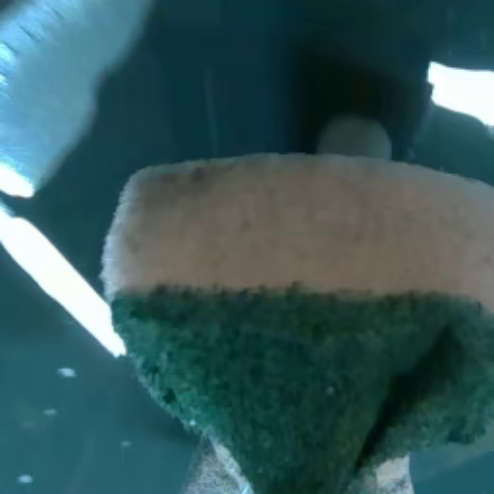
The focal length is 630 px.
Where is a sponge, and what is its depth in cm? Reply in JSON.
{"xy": [334, 292], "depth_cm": 6.5}
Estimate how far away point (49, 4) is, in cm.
10.3
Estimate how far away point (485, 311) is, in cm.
6.9
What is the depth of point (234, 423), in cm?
7.4
